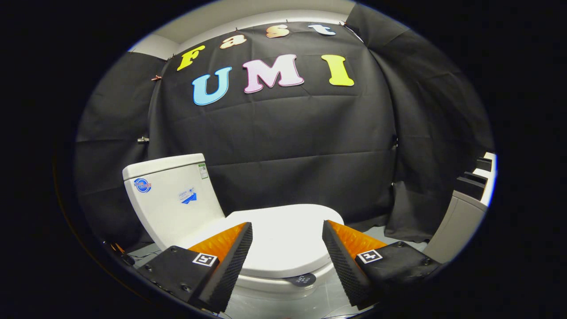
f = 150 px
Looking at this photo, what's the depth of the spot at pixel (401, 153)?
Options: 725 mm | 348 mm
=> 725 mm
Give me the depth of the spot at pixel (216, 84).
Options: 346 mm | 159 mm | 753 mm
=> 753 mm
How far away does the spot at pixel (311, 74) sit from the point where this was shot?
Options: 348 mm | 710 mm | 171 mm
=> 710 mm
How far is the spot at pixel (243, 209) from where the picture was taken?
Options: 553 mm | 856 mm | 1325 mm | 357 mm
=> 856 mm
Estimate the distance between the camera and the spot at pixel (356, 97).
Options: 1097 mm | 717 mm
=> 717 mm
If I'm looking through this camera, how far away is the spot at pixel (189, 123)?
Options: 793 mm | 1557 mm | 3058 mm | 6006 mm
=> 793 mm
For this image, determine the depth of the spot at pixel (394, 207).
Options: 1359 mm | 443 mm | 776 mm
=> 776 mm
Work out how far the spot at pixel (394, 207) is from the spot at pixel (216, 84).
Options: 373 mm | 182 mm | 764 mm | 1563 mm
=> 1563 mm
